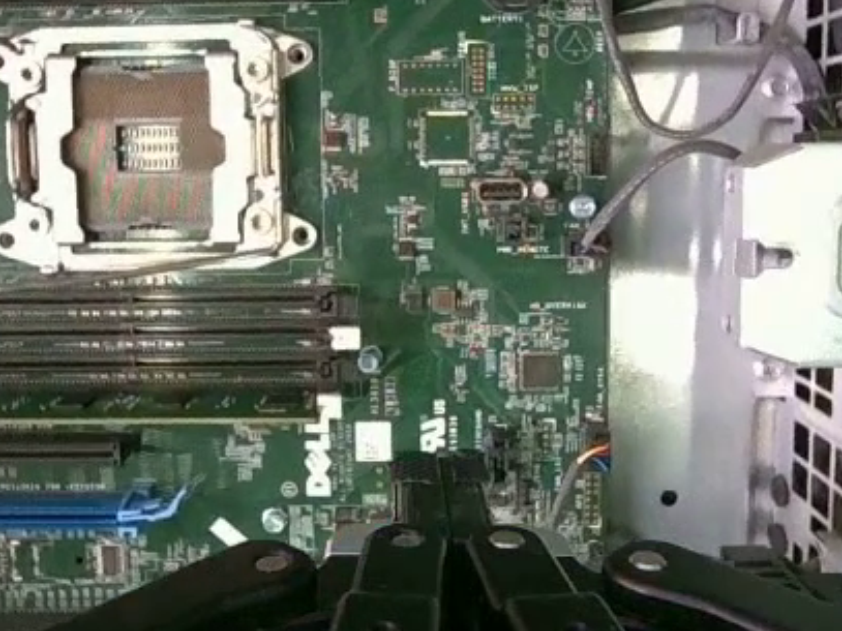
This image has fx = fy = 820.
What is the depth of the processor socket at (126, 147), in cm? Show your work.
True span ≈ 8.4 cm
Edges: (9, 150), (280, 144)
Span in pixels = √((280 - 9)² + (150 - 144)²) = 271 px
Depth = focal length × true span / span in pixels = 820 × 8.4 / 271 = 25.4 cm
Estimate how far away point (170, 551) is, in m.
0.268
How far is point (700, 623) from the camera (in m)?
0.093
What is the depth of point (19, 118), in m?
0.251
